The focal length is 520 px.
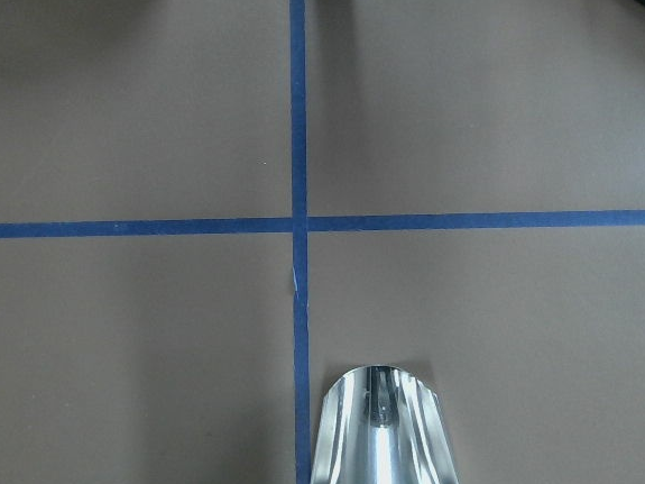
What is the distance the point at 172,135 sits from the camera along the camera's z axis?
0.35 metres

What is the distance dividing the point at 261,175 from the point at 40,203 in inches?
5.95

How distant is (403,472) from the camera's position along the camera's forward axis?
0.32 meters

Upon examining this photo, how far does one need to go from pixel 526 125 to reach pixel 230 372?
0.844 ft

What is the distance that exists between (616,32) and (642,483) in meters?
0.30

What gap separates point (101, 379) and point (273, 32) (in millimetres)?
260

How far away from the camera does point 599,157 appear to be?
13.45 inches

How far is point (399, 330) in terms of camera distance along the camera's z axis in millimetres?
344

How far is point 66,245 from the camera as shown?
35.3cm

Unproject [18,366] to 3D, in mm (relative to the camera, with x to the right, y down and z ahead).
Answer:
(-205, 84, 352)

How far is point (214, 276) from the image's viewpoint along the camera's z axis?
34.9cm

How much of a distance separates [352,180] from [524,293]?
136 millimetres

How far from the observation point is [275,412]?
0.35 metres

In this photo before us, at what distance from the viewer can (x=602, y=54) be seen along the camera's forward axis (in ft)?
1.12

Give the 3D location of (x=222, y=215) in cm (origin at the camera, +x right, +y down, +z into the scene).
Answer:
(-6.7, -1.8, 35.0)

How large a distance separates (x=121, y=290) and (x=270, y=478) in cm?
16.1

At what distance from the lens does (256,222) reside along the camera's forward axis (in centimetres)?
34.9

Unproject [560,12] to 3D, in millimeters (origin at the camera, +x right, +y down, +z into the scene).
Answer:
(159, -153, 345)
